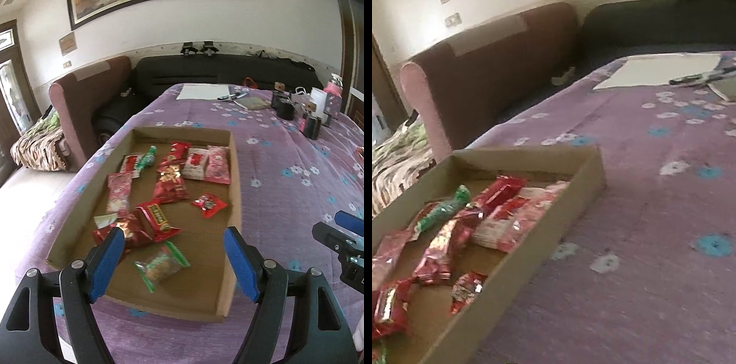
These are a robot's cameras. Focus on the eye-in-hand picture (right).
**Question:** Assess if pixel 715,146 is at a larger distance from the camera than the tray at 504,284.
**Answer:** Yes.

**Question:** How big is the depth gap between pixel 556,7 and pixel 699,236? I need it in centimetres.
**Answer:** 156.8 centimetres.

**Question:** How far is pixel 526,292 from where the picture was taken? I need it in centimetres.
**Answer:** 23.3 centimetres.

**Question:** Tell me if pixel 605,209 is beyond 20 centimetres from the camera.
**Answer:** Yes.

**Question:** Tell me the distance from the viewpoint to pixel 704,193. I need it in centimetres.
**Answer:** 26.7 centimetres.

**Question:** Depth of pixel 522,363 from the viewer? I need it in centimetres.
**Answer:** 18.4 centimetres.

